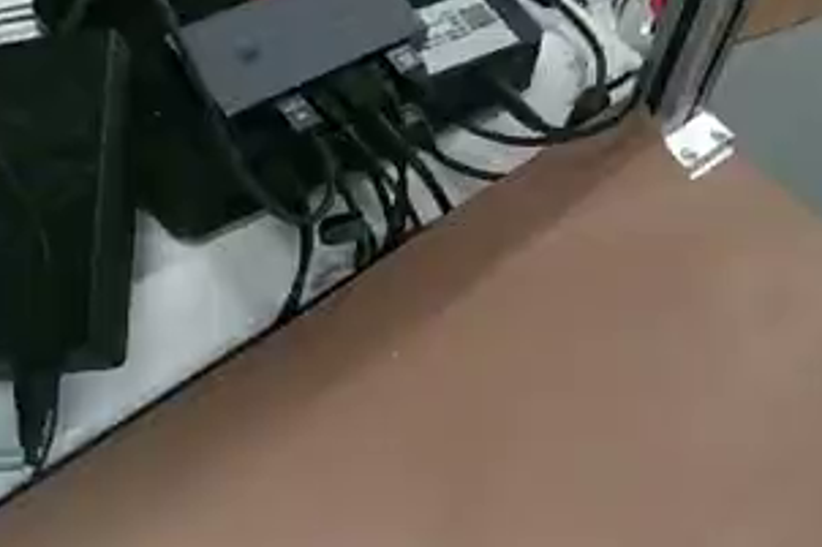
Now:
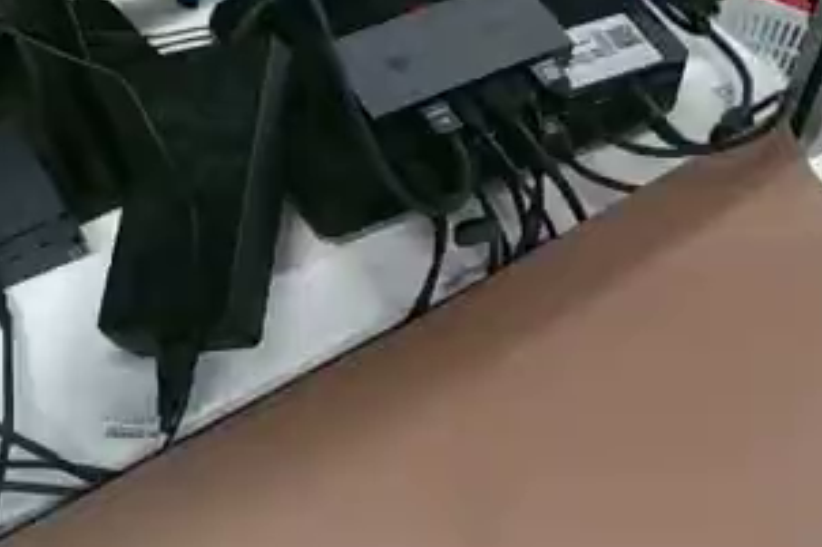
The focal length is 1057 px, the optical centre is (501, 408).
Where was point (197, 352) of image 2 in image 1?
[58, 375]
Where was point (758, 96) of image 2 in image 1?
[612, 72]
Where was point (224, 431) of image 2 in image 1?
[94, 457]
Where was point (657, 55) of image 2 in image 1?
[512, 37]
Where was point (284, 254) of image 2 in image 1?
[141, 260]
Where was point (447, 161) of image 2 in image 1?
[308, 158]
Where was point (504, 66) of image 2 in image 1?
[360, 55]
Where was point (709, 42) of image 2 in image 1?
[559, 14]
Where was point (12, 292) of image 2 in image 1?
out of view
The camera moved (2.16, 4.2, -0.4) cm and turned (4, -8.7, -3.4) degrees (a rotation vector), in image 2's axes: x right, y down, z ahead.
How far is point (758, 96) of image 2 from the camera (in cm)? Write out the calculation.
In image 1: (612, 72)
Lens distortion: small
Without the rotation = (612, 72) rotated by (-4, 8.7, 3.4) degrees = (792, 155)
Parallax in y = 155 − 96 = 59 px
Pixels from centre = 155 − 408 = -253 px
Depth = (focal length × move down − pixels from centre × move ahead) / parallax = (1057 × 4.2 − (-253) × (-0.4)) / 59 = (4439.4 − 101.2) / 59 = 4338.2 / 59 = 73.5 cm
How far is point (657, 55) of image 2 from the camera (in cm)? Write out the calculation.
In image 1: (512, 37)
Lens distortion: small
Without the rotation = (512, 37) rotated by (-4, 8.7, 3.4) degrees = (692, 119)
Parallax in y = 119 − 55 = 64 px
Pixels from centre = 119 − 408 = -289 px
Depth = (focal length × move down − pixels from centre × move ahead) / parallax = (1057 × 4.2 − (-289) × (-0.4)) / 64 = (4439.4 − 115.6) / 64 = 4323.8 / 64 = 67.6 cm
